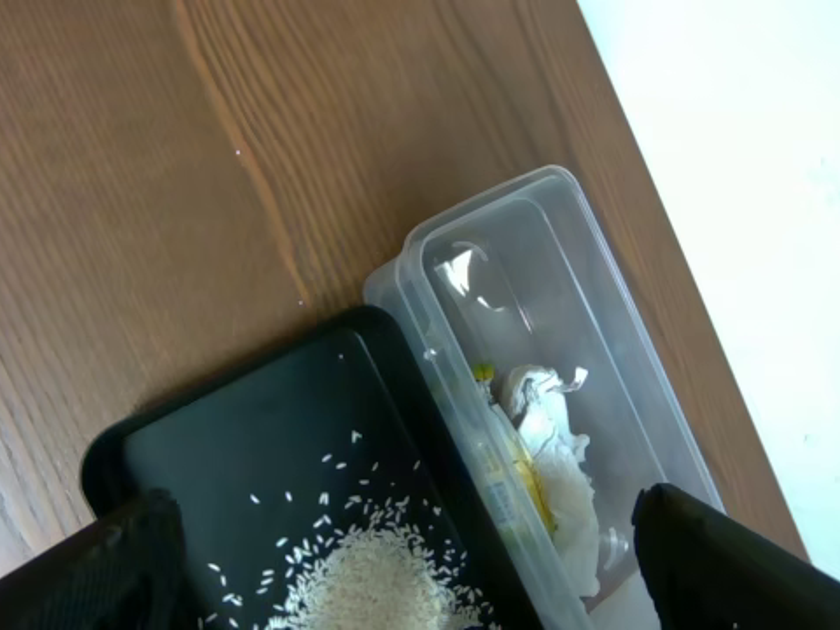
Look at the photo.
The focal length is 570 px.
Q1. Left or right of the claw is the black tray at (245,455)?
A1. Left

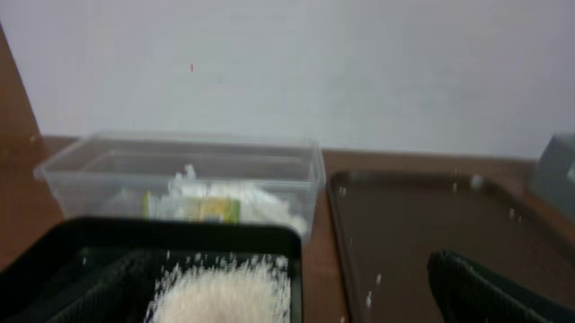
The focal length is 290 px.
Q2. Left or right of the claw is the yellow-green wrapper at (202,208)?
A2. Left

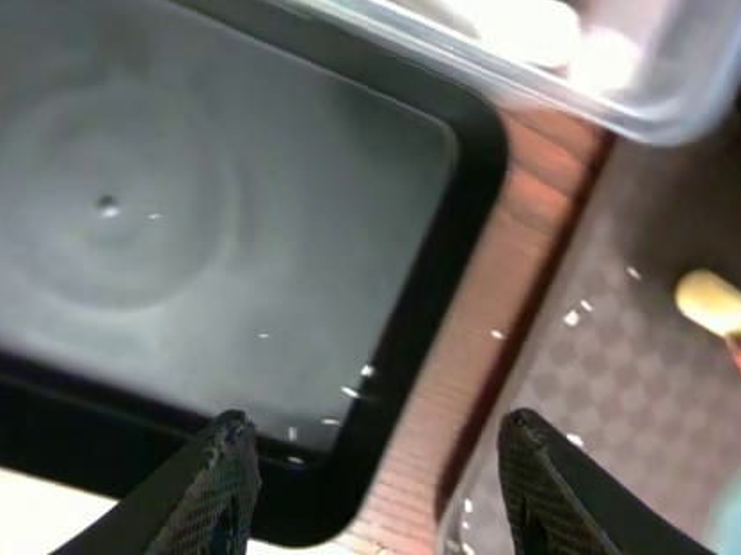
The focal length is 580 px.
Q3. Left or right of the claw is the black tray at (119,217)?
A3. Left

